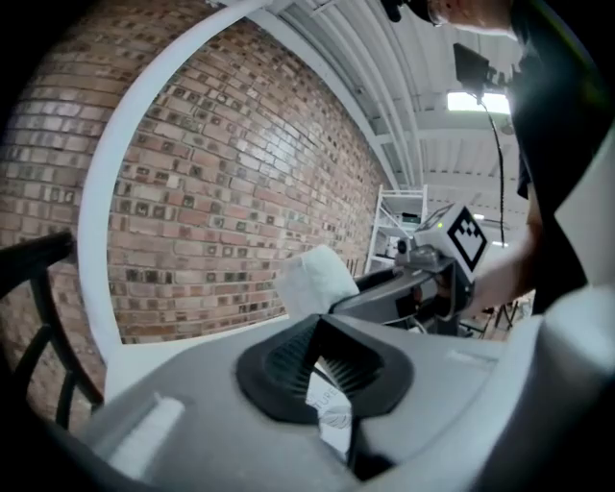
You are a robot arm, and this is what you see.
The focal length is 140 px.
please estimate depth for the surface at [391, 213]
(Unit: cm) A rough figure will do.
about 229 centimeters
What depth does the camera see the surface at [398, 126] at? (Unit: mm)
about 1222 millimeters
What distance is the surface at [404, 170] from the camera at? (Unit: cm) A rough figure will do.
about 199 centimeters
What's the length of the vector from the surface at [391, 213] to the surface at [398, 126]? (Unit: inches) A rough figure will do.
about 55 inches
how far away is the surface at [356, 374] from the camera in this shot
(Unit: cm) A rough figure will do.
about 6 centimeters
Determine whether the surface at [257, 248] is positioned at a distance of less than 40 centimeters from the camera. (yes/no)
no
